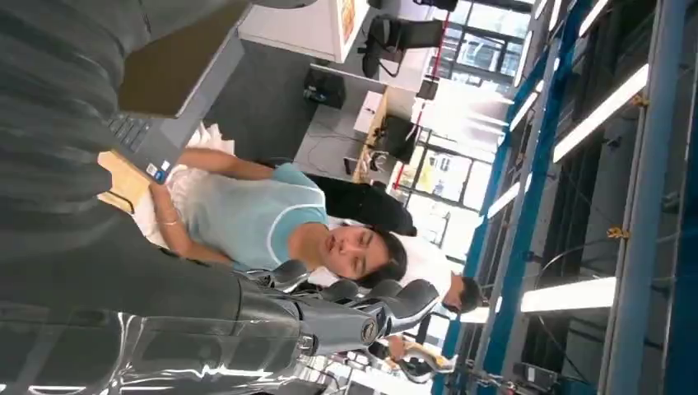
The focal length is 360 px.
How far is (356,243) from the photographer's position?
0.890 metres

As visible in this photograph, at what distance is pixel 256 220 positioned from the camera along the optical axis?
3.181ft
